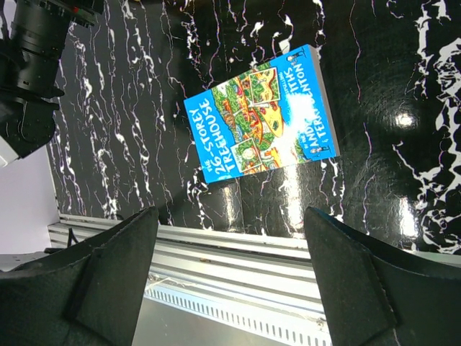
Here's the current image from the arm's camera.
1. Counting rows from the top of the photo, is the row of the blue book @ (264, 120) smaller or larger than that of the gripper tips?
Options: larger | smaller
smaller
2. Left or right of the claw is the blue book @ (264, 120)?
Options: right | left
right
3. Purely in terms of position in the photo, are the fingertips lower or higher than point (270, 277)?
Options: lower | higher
higher
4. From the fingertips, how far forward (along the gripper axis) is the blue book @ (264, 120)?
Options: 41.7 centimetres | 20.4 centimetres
20.4 centimetres
